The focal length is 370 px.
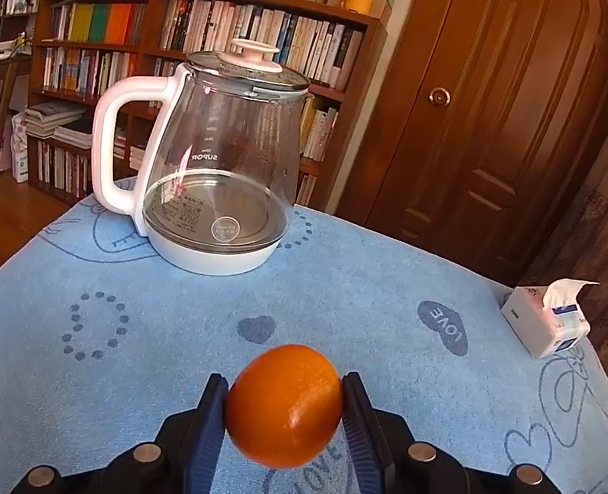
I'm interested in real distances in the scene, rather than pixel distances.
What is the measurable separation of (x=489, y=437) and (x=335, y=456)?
6.05 inches

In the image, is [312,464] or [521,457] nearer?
[312,464]

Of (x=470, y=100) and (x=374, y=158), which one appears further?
(x=374, y=158)

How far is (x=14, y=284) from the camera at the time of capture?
0.231 metres

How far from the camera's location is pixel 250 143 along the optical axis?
11.84 inches

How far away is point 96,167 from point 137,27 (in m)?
1.360

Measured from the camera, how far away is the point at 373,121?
128.1 centimetres

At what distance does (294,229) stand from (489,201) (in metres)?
1.088

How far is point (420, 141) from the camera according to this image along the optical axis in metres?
1.255

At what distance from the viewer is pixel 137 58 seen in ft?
3.991

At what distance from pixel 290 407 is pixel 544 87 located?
1405mm

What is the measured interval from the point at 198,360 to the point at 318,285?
0.155m

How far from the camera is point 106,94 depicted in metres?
0.249

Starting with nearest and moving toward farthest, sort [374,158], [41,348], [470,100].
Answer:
[41,348]
[470,100]
[374,158]

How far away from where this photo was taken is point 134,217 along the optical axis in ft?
1.070

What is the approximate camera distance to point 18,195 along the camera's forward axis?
1.541 metres

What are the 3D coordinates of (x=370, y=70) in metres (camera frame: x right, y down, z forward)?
(0.227, -0.596, 1.118)

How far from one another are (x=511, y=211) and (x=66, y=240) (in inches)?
54.44

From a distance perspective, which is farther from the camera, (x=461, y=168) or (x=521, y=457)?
(x=461, y=168)

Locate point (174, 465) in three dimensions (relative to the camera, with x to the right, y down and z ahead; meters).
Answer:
(-0.029, 0.049, 0.069)

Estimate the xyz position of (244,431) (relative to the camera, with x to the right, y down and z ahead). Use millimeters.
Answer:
(-18, 55, 98)

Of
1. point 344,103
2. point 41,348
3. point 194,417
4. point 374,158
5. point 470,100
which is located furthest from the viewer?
point 374,158

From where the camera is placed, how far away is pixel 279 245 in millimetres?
406
